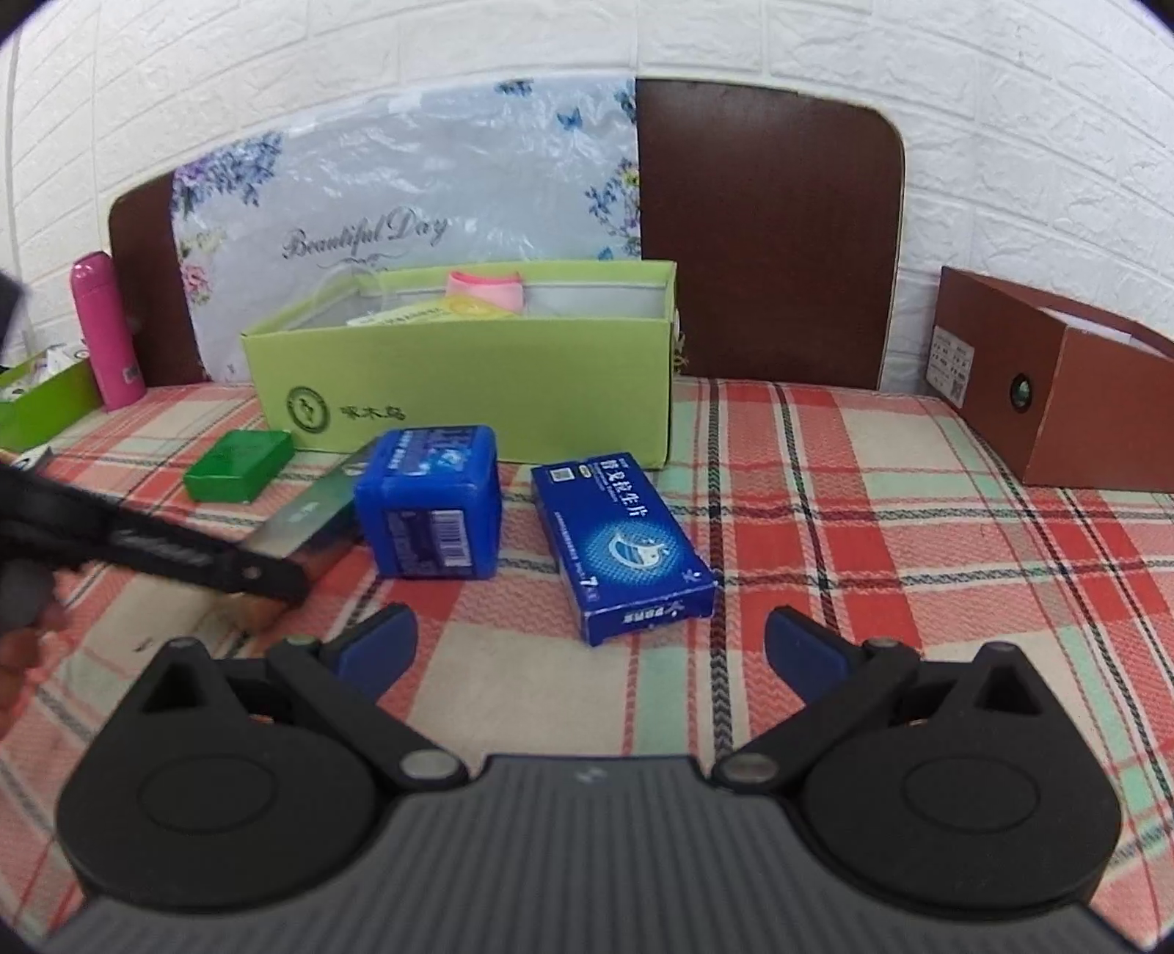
- Horizontally in the photo, is the path from the green carton at x=569, y=379 to the brown box at x=1017, y=343 to the right or to the left?
Options: right | left
- right
- Is the green carton at x=569, y=379 supposed to come closer to the camera or go farther from the camera to get to the pink bottle?
Options: closer | farther
- farther
- Can you tell whether the brown box at x=1017, y=343 is farther from the camera or closer to it than the pink bottle?
Options: farther | closer
- closer
